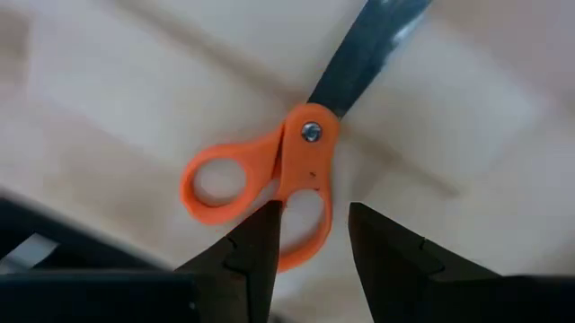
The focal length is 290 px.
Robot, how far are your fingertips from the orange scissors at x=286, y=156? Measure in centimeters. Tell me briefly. Right now, the orange scissors at x=286, y=156 is 2.8 cm from the gripper tips.
